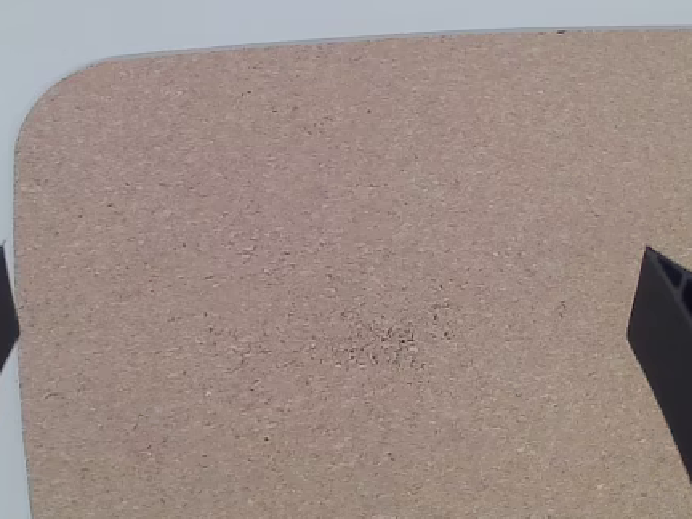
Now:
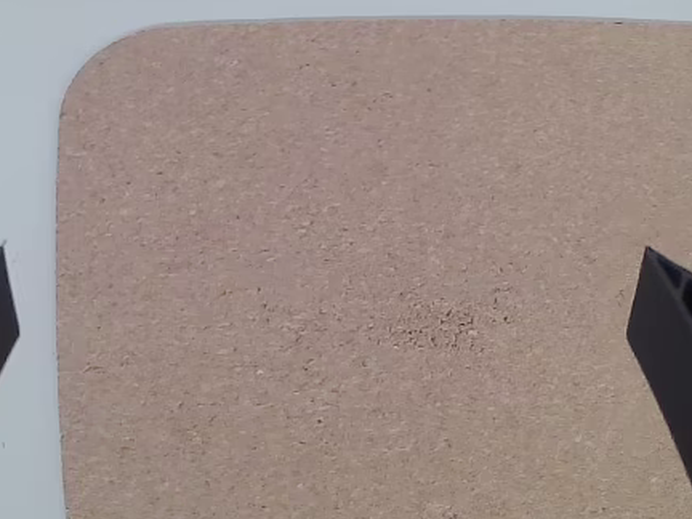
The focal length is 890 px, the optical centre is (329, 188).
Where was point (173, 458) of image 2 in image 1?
[130, 477]
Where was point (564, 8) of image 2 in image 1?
[505, 21]
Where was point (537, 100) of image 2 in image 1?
[476, 115]
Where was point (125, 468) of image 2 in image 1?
[86, 487]
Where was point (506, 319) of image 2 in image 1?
[447, 334]
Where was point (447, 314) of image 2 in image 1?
[388, 332]
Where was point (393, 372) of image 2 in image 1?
[336, 390]
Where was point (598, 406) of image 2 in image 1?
[541, 416]
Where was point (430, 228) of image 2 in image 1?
[369, 248]
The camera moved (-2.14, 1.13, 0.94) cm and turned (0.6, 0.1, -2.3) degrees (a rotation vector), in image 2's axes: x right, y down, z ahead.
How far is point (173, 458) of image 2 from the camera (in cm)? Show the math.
Match in image 1: (130, 477)
Lens distortion: too large to triangulate
Depth by eye ~ 26.0 cm
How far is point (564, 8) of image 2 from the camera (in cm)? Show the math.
Match in image 1: (505, 21)
Lens distortion: too large to triangulate
Depth by eye ~ 33.9 cm
